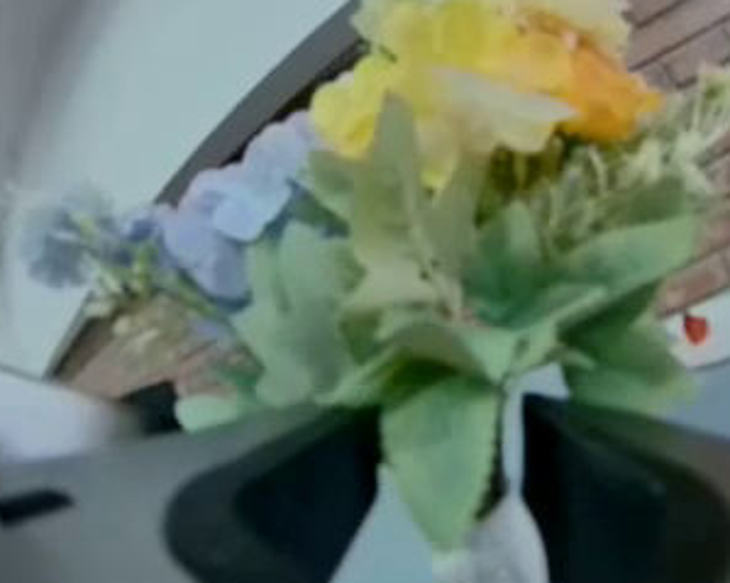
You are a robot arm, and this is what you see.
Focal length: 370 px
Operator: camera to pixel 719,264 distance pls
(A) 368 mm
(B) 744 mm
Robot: A
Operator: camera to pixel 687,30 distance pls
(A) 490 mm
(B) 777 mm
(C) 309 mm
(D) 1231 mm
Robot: C
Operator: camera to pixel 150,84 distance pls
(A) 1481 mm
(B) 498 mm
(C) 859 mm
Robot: C
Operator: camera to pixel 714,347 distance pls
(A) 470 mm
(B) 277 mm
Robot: B
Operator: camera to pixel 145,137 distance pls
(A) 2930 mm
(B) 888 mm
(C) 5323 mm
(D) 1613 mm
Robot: B
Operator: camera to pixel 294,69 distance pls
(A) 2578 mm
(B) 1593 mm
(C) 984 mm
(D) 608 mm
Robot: D
